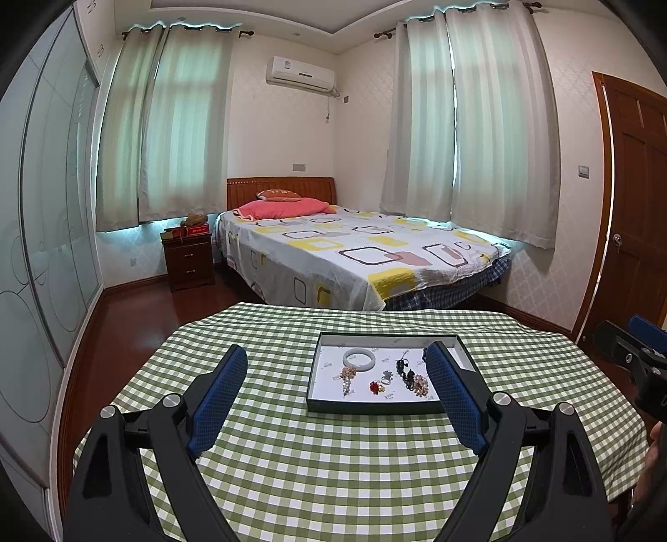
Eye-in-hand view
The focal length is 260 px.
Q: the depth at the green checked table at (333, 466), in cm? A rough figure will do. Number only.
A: 29
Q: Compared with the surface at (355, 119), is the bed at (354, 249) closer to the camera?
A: yes
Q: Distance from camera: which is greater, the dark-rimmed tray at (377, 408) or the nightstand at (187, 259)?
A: nightstand
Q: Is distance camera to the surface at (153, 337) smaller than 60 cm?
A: no
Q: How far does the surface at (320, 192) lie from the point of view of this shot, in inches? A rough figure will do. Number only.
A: 117
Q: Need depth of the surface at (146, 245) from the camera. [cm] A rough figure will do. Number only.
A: 193
